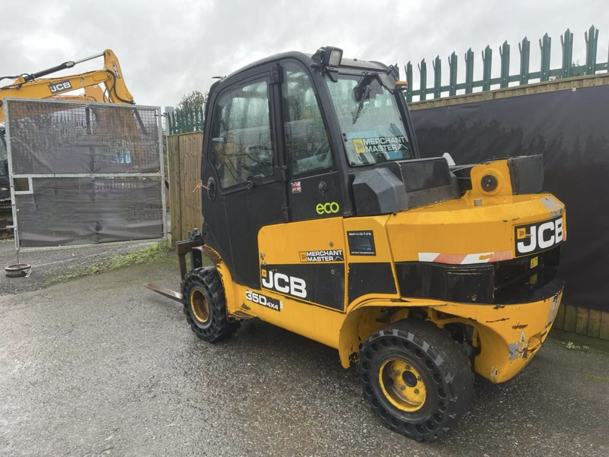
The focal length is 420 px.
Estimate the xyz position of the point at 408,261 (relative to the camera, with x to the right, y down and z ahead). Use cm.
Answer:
(62, 20, 250)

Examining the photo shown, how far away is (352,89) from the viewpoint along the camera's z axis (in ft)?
10.1

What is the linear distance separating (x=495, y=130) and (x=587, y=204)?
3.57ft

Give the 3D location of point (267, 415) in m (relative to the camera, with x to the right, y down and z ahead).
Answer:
(-0.26, 1.33, 3.00)

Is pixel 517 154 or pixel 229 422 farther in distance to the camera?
pixel 517 154

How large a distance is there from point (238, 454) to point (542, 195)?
256 centimetres

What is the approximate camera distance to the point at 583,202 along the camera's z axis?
3.71m

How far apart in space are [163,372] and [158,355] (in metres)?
0.40

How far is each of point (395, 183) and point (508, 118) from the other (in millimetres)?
2252

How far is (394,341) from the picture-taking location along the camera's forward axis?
264cm

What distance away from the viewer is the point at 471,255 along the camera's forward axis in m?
2.29

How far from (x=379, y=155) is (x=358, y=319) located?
1207 mm

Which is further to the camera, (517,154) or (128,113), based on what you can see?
(128,113)

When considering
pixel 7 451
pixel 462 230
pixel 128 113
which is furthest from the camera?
pixel 128 113

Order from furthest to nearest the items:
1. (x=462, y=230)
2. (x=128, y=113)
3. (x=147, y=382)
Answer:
(x=128, y=113) > (x=147, y=382) > (x=462, y=230)

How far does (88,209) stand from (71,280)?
1.25m

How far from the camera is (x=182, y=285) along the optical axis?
451 centimetres

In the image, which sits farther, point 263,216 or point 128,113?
point 128,113

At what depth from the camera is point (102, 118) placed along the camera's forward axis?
22.5ft

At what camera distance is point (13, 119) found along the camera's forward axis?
6.36 metres

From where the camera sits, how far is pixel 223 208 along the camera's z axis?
382 centimetres

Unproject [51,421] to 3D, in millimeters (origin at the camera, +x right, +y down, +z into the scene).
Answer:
(-1817, 1390, 3025)

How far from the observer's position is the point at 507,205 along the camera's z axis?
2.36 metres
